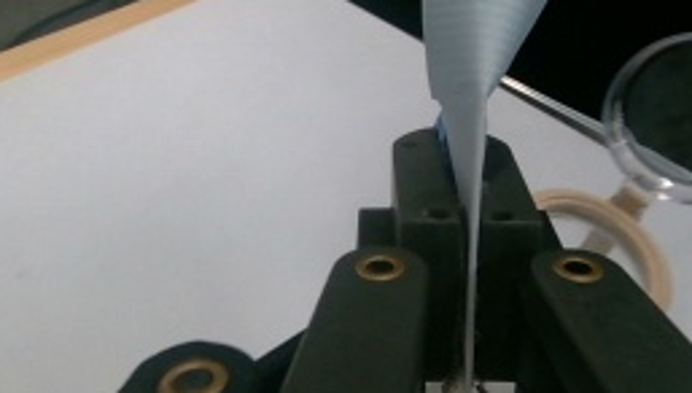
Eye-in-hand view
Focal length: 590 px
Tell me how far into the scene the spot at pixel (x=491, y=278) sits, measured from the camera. roughly 3.4 in
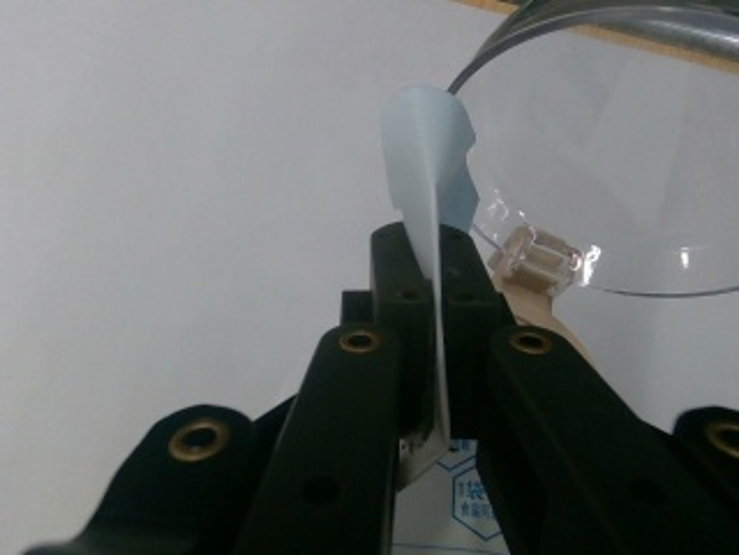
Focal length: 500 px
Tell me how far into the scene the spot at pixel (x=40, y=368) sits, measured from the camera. roughly 9.6 in
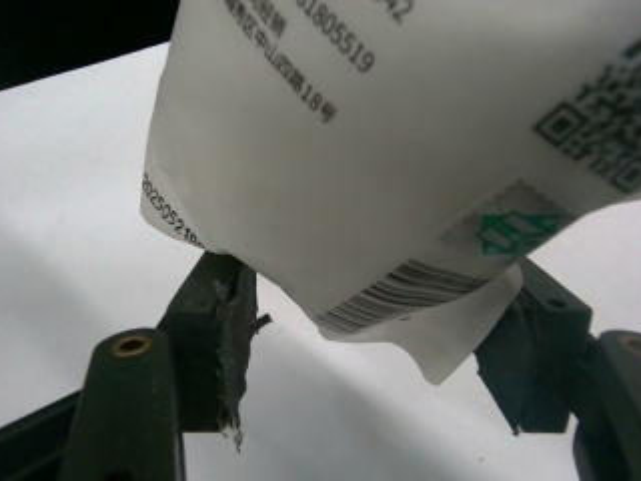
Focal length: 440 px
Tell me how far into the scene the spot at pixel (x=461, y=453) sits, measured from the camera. roughly 5.0 in
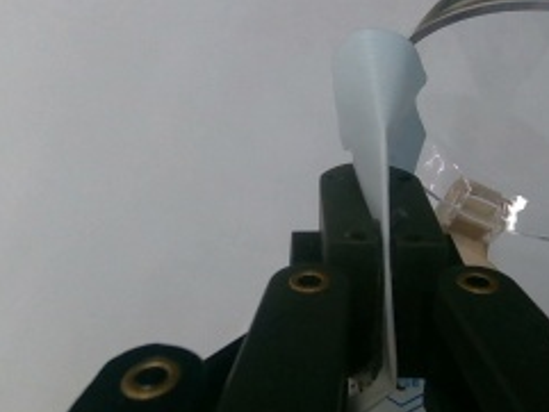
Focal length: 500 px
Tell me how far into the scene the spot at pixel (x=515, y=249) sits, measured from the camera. roughly 9.8 in
